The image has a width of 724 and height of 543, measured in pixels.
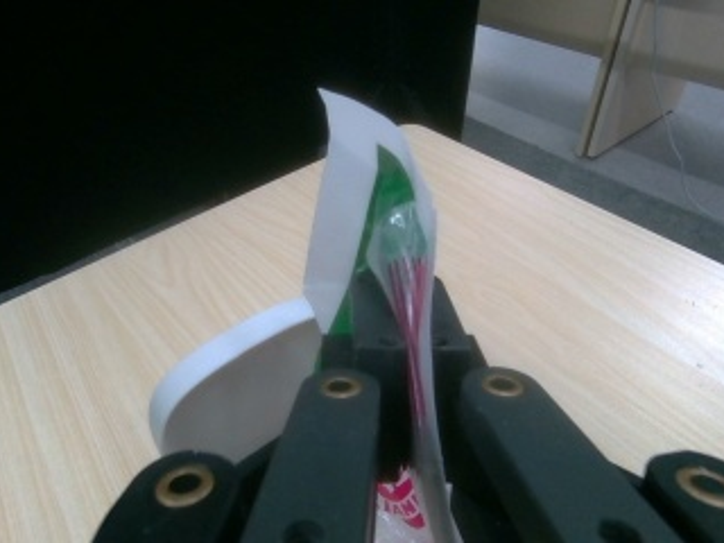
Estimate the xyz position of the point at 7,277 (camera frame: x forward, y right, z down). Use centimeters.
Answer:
(88.6, -65.8, 1.1)

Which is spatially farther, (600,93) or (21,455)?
(600,93)

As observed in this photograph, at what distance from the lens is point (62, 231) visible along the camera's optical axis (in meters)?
0.894

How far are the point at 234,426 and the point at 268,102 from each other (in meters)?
0.960

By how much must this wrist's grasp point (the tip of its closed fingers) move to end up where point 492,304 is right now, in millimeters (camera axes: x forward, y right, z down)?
(275, 96, 19)

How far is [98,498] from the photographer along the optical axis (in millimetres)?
289

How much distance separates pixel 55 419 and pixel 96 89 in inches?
26.77

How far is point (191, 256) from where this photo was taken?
1.476 feet

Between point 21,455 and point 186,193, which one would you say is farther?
point 186,193

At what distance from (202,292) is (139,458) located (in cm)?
14.7

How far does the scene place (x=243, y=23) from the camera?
0.921 m

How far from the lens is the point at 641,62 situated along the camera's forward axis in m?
1.446

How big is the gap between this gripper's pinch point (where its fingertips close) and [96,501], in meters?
0.275

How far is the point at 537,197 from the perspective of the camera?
48.9 centimetres

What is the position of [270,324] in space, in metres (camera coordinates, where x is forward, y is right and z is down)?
(0.145, -0.027, 0.016)

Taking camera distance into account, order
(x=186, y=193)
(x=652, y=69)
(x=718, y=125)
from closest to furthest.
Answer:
(x=186, y=193)
(x=652, y=69)
(x=718, y=125)

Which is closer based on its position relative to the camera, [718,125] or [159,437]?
[159,437]

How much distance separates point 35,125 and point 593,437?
903mm

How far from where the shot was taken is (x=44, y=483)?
0.298 m

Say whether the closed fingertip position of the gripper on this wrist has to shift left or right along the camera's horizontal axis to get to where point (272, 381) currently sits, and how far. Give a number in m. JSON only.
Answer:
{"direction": "left", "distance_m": 0.033}

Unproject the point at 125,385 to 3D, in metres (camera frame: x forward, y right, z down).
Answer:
(0.349, -0.171, 0.083)

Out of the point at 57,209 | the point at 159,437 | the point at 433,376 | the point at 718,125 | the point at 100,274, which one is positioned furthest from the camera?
the point at 718,125

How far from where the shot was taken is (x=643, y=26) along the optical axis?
1.391m

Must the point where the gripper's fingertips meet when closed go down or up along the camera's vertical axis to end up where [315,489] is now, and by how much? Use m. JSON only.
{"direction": "down", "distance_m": 0.017}

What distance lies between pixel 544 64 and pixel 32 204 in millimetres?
2166

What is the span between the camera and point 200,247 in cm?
45.8

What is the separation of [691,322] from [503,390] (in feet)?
1.215
